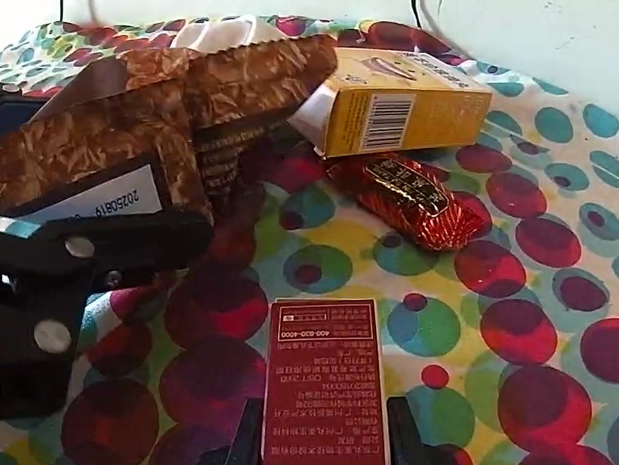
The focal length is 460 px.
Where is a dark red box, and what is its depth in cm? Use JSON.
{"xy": [327, 461], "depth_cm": 9.5}
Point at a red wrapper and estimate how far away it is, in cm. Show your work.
Position in the image: (393, 186)
Endpoints: (385, 221), (424, 165)
Apparent span = √((424 - 385)² + (221 - 165)²) = 68 px
Real span ≈ 2.7 cm
Distance = focal length × real span / apparent span = 460 × 2.7 / 68 = 18.3 cm
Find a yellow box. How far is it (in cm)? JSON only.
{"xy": [385, 99], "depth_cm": 15.7}
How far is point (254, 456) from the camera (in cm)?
9.5
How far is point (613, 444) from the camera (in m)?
0.12
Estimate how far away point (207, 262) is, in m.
0.17
